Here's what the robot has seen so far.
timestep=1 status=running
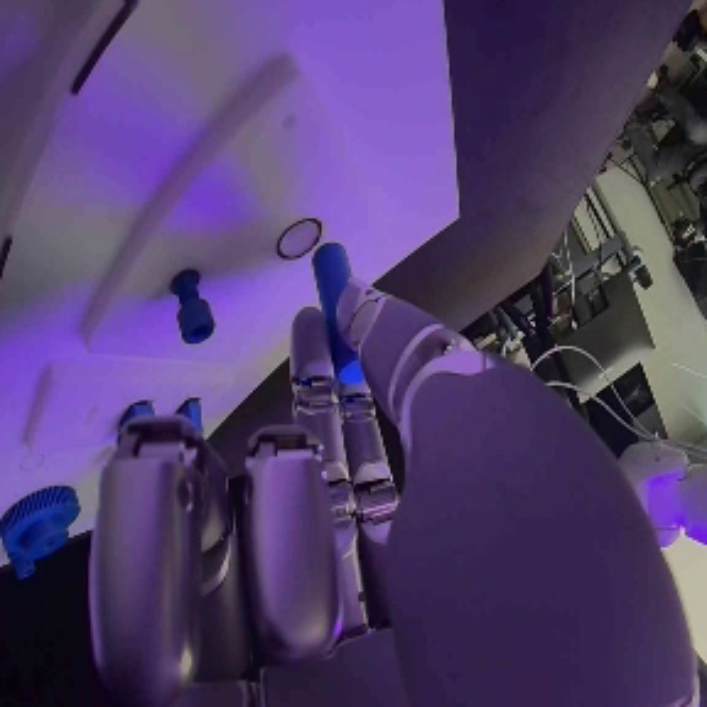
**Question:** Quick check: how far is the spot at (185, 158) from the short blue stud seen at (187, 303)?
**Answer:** About 0.043 m

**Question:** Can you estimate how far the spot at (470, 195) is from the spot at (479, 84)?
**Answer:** About 0.087 m

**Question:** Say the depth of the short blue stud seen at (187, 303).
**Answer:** About 0.119 m

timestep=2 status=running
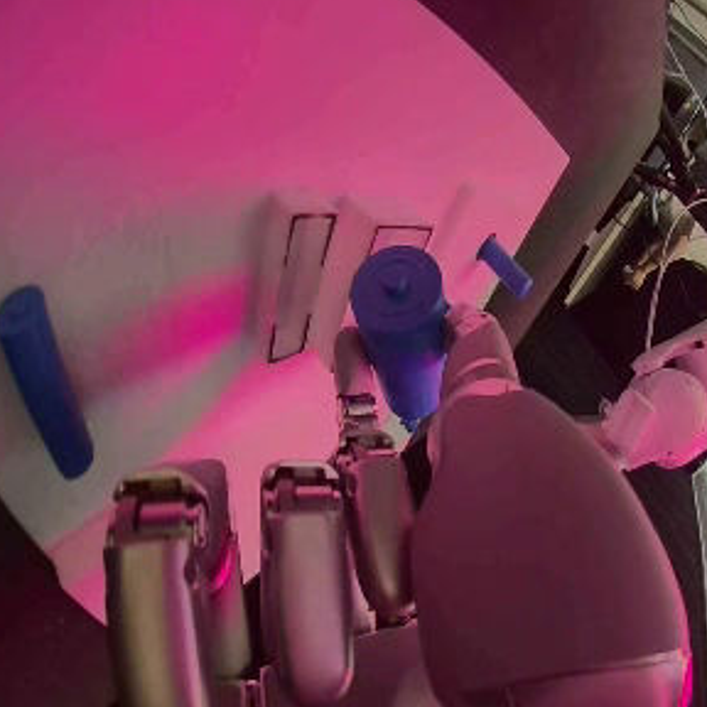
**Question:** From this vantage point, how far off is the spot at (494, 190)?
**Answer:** About 0.200 m

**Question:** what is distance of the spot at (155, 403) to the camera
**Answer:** About 0.122 m

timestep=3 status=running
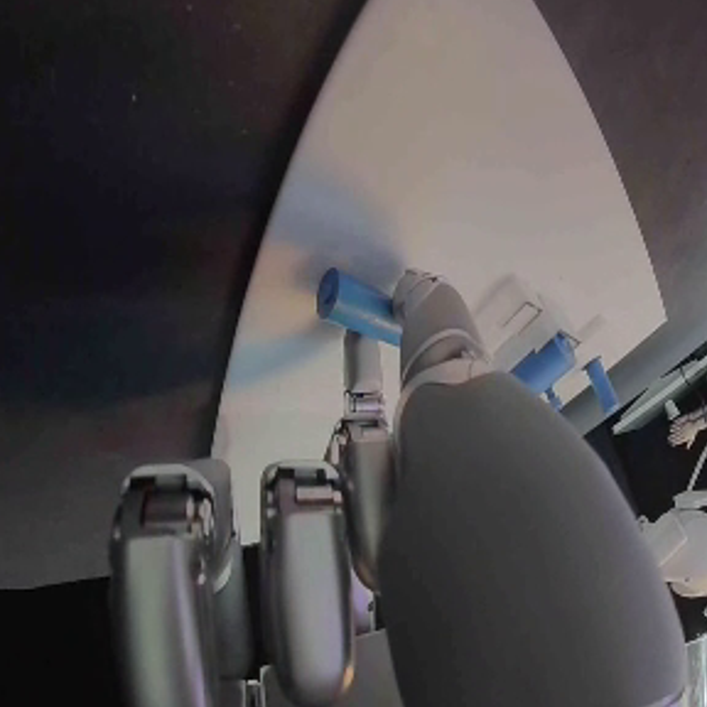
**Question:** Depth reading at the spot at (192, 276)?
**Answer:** About 0.107 m

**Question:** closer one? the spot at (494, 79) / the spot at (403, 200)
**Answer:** The spot at (494, 79)

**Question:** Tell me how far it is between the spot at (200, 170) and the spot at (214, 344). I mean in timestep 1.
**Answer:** About 0.095 m

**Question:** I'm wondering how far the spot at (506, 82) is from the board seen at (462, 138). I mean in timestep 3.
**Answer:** About 0.020 m

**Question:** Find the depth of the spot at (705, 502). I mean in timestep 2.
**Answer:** About 1.679 m

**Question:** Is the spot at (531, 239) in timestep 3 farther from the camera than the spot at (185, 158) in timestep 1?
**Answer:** Yes

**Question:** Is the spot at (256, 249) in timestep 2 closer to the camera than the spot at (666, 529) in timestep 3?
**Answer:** Yes

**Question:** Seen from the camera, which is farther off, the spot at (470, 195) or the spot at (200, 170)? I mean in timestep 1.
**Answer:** The spot at (470, 195)

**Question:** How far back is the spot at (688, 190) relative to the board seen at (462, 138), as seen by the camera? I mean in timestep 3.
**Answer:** About 0.029 m

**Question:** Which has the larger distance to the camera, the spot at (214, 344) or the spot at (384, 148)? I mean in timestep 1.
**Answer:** The spot at (214, 344)

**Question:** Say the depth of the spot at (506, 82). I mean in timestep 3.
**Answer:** About 0.083 m

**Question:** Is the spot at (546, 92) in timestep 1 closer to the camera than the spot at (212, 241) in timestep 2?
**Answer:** No

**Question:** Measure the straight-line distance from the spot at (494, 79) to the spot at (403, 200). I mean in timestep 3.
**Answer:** About 0.043 m

